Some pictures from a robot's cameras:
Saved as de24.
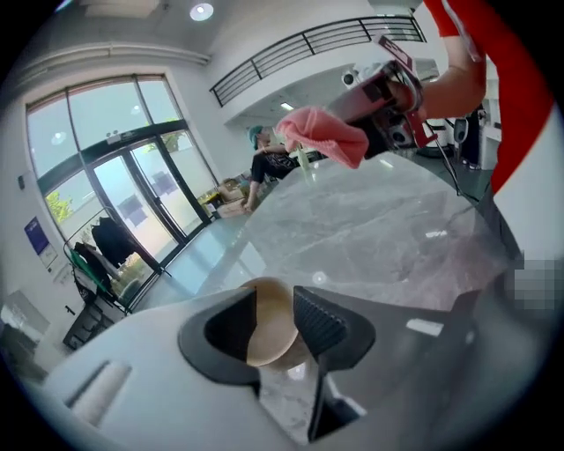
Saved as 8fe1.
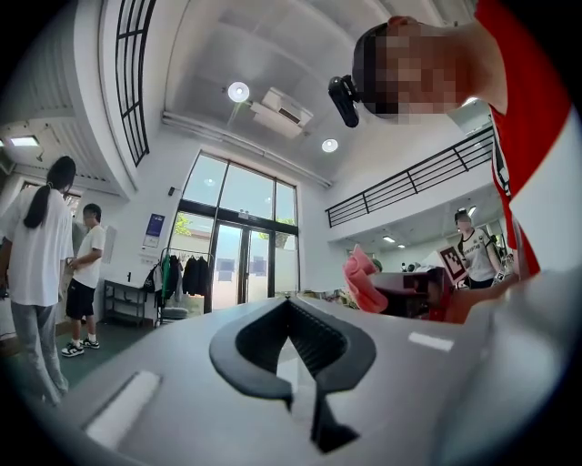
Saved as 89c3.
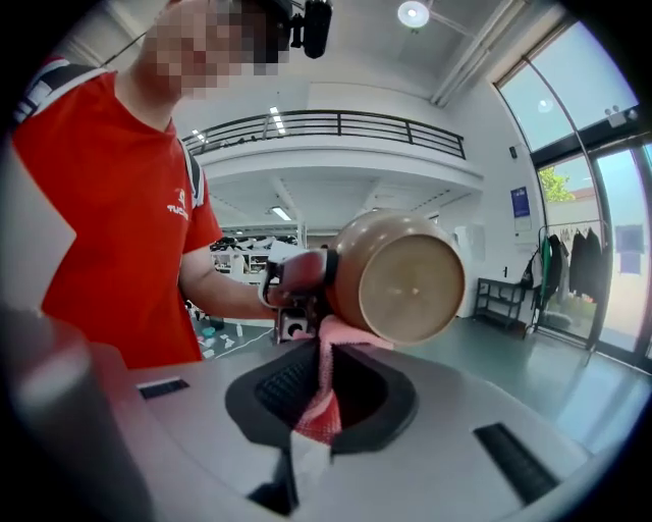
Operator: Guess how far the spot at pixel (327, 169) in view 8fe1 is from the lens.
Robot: ~534cm
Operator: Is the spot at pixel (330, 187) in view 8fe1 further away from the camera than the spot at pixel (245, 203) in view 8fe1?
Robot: yep
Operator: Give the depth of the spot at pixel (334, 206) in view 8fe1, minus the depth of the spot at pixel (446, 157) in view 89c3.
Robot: 289cm
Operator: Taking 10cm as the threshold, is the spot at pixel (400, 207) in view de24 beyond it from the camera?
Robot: yep
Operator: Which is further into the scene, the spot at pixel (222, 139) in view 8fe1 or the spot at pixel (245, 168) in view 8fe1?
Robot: the spot at pixel (245, 168) in view 8fe1
